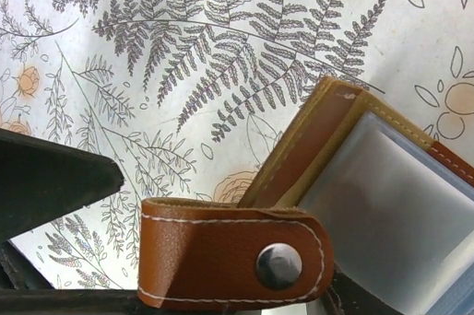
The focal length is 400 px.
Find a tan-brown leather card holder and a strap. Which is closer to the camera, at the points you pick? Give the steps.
Tan-brown leather card holder: at (340, 101), depth ≈ 12.8 cm
Strap: at (205, 239), depth ≈ 7.8 cm
Compare the depths: 7.8 < 12.8
Closer: strap
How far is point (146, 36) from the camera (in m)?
0.197
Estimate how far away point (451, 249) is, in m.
0.130
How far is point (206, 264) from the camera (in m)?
0.079
